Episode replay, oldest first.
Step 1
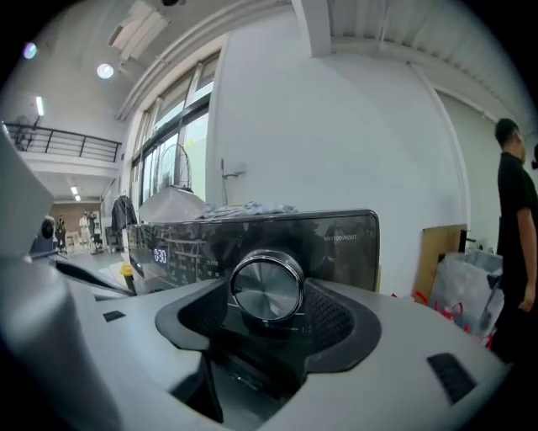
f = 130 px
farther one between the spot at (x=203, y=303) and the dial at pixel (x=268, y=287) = dial at pixel (x=268, y=287)
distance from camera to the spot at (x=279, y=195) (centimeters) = 86.0
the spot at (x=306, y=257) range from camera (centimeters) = 10.7
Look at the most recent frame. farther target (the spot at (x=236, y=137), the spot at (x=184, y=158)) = spot at (x=184, y=158)
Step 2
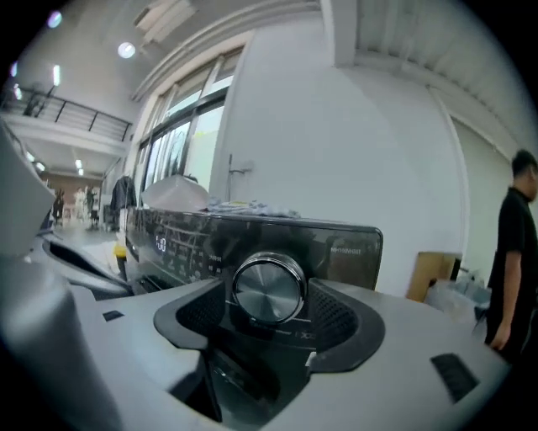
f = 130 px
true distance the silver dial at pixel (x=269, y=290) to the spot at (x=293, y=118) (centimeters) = 110.9
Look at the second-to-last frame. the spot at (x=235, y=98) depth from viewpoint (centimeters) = 92.5
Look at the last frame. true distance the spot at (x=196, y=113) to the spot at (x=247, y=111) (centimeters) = 119.9
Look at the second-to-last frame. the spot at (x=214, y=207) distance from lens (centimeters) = 31.6
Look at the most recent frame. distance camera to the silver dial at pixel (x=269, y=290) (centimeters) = 9.7
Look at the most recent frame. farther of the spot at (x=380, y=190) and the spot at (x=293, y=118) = spot at (x=293, y=118)
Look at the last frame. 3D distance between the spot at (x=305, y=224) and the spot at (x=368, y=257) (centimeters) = 6.8
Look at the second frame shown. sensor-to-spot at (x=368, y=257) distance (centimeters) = 9.7
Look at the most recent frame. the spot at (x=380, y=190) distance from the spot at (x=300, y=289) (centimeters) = 93.7
